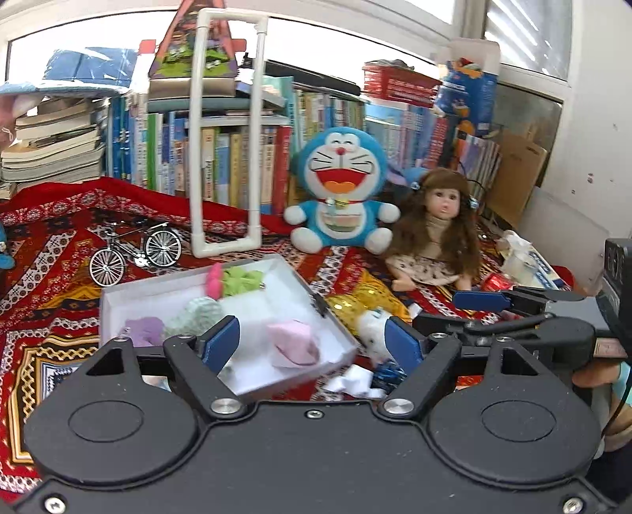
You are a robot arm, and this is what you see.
Can you tell me whether the spot near [143, 330] or the model bicycle near [134, 252] is closer to the camera? The spot near [143, 330]
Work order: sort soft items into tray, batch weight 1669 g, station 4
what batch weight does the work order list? 1669 g
How far off is the doll near [433, 230] from whoever took this picture? 53.1 cm
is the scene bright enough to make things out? Yes, it's well lit, with the window areas at the top washed out to white.
Depth to the Doraemon plush near [339, 198], please. 54.9 cm
What distance separates the point at [380, 88] from the model bicycle near [134, 252]? 67.2 cm
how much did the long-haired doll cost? Can't tell, the photo doesn't show what it cost.
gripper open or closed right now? Open
